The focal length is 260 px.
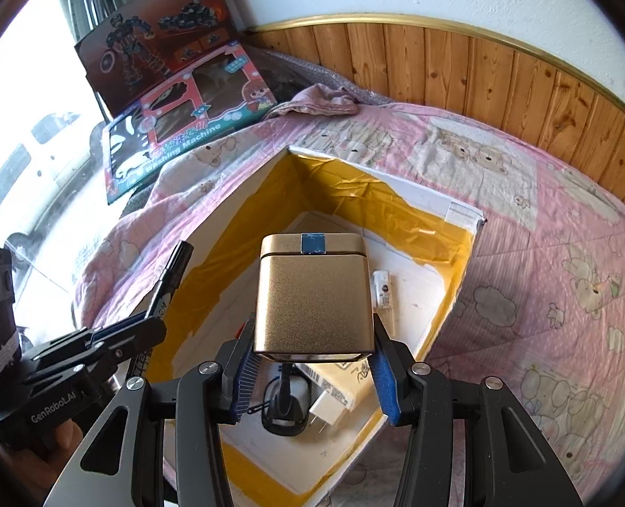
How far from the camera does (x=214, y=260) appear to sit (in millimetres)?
267

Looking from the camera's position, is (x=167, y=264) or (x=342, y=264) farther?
(x=167, y=264)

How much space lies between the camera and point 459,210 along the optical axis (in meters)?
0.193

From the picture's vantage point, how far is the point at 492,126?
396 mm

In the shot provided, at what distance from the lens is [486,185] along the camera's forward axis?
0.342 meters

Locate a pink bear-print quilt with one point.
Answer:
(543,289)

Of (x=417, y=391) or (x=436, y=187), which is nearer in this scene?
(x=417, y=391)

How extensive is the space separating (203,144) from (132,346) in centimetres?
48.4

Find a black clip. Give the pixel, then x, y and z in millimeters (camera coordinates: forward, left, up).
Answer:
(283,409), at (215, 28, -152)

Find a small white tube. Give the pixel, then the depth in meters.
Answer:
(383, 289), 0.278 meters

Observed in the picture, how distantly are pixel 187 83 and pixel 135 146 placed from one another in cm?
21.5

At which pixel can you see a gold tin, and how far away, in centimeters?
(313,298), 9.7 centimeters

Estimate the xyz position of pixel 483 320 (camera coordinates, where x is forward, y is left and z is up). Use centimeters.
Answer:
(23.9, -19.6, -7.7)

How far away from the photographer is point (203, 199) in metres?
0.454

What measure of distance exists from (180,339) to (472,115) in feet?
2.162

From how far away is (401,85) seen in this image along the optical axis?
465 millimetres

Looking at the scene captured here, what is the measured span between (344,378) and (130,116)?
2.616 ft

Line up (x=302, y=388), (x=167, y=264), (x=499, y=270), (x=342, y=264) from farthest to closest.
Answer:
1. (x=499, y=270)
2. (x=302, y=388)
3. (x=167, y=264)
4. (x=342, y=264)

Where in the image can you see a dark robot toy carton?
(158,41)

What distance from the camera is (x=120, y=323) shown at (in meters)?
0.136

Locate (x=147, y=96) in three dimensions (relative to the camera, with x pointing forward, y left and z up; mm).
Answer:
(508, 466, 443)

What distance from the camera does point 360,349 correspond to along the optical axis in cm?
8.7
